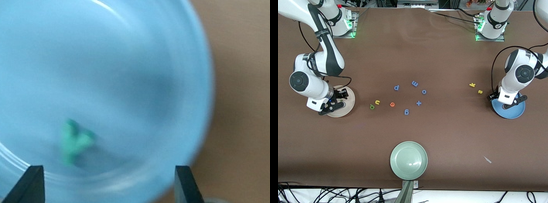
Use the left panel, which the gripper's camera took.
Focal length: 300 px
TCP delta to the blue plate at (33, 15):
left 55 millimeters, up 92 millimeters, forward 51 millimeters
